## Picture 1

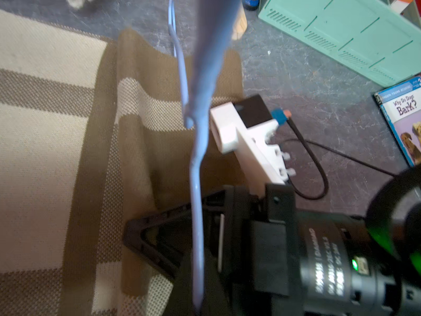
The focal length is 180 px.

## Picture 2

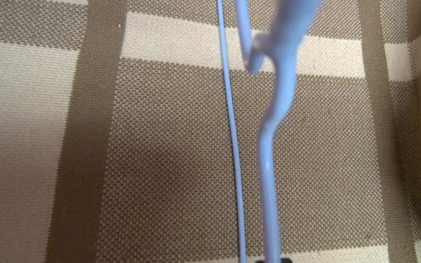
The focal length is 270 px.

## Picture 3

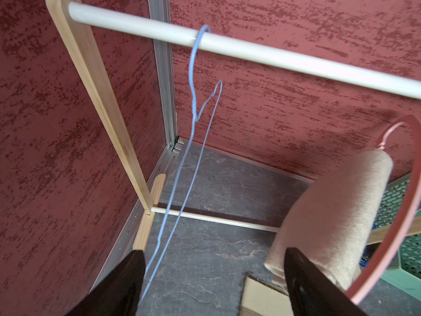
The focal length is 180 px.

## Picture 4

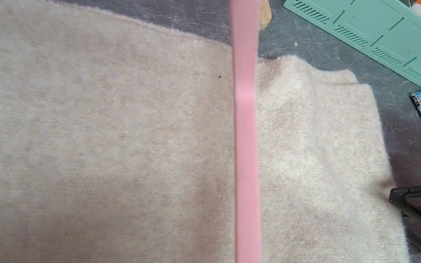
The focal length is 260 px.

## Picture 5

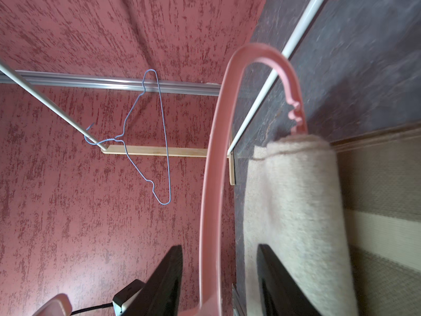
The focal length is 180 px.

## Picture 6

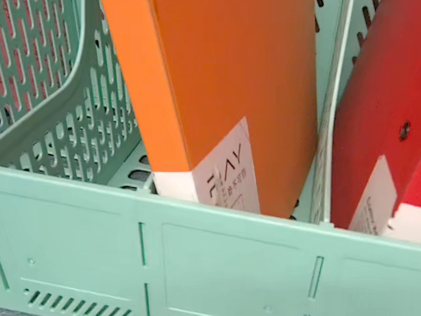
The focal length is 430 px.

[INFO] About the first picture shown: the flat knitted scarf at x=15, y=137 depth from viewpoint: 13.0 centimetres
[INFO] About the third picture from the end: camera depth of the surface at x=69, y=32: 22.8 centimetres
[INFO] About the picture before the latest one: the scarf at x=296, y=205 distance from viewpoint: 16.1 centimetres
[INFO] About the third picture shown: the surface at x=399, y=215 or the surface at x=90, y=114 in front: the surface at x=399, y=215
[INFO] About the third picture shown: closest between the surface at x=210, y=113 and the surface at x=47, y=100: the surface at x=47, y=100
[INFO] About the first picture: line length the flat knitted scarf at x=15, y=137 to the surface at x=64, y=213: 6.9 centimetres
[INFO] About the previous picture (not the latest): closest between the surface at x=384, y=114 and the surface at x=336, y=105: the surface at x=384, y=114
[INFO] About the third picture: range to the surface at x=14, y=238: 23.1 centimetres
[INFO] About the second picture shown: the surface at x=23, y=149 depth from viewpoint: 17.3 centimetres
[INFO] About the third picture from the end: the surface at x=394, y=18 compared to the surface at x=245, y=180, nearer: the surface at x=245, y=180
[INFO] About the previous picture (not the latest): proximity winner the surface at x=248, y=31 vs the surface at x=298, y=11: the surface at x=298, y=11
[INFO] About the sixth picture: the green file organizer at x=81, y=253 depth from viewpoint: 21.4 centimetres
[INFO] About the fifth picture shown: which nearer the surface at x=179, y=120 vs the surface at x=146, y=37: the surface at x=146, y=37
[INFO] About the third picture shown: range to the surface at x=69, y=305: 38.3 centimetres
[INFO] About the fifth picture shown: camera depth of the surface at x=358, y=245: 15.8 centimetres
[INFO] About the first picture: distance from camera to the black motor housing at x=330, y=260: 9.9 centimetres
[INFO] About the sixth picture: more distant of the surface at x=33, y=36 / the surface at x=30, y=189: the surface at x=33, y=36
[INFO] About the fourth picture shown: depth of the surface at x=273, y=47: 35.0 centimetres
